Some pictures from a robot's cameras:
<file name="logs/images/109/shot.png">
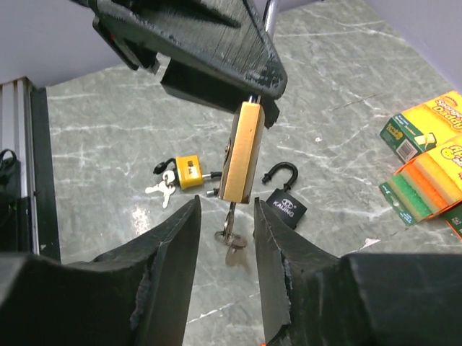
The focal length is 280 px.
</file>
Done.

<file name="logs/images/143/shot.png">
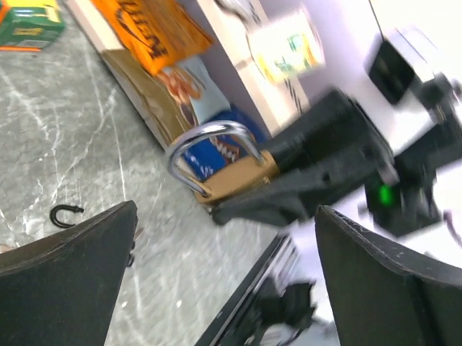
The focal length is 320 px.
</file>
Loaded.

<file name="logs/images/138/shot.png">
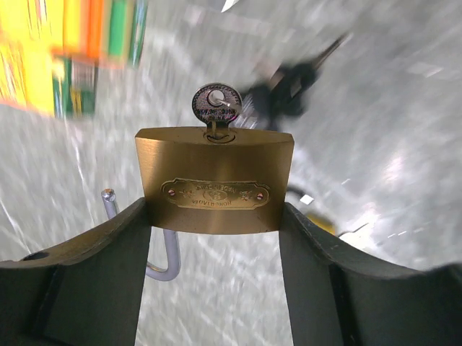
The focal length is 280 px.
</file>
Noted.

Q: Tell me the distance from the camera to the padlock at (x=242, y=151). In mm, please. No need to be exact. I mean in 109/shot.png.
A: ~125 millimeters.
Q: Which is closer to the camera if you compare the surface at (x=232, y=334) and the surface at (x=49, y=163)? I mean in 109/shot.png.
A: The surface at (x=232, y=334).
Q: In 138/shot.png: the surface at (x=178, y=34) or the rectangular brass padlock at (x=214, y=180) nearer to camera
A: The rectangular brass padlock at (x=214, y=180).
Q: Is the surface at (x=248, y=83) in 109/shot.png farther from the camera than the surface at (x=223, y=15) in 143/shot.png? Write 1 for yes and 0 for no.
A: 0
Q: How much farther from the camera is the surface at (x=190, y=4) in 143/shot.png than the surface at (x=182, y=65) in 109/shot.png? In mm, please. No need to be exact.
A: 648 millimeters.
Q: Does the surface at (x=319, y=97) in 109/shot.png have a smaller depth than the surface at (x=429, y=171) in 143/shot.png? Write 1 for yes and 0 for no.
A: 0
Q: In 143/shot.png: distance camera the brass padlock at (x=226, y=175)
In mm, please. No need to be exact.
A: ~209 millimeters.
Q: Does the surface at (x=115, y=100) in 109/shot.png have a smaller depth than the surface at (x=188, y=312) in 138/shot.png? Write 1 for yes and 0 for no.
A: 0
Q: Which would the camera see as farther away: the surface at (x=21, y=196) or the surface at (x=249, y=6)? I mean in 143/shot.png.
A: The surface at (x=249, y=6).
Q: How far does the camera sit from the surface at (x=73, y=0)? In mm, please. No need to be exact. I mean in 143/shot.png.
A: ~515 millimeters.
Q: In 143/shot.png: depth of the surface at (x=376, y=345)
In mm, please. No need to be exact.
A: ~82 millimeters.
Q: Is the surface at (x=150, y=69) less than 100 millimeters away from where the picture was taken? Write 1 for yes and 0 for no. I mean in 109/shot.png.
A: 0
